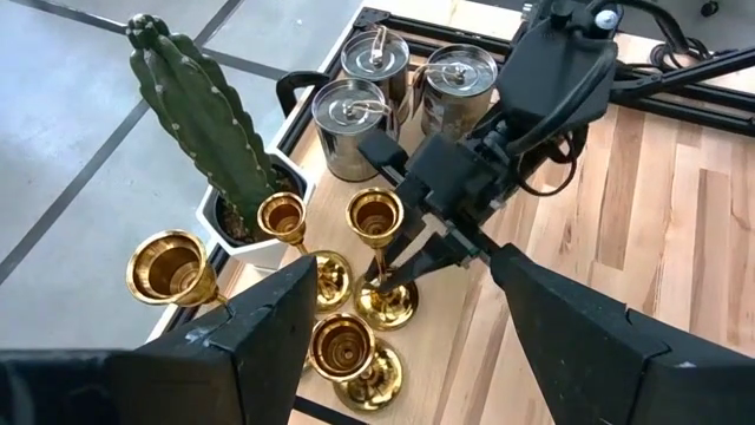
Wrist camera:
Tell me the sideways distance I'd have to cover to line up with the silver tin at (x=463, y=70). Use metres. No need to be exact.
Answer: right: 0.08 m
What is the distance that the fingertips are from the candle stick holder at (x=386, y=311)? Use metres. No need to be exact.
Answer: 0.28 m
Along the direction of approach, how far does the silver tin at (x=463, y=70) lie ahead of the tips? Use metres. No need to be exact.
Answer: 0.35 m
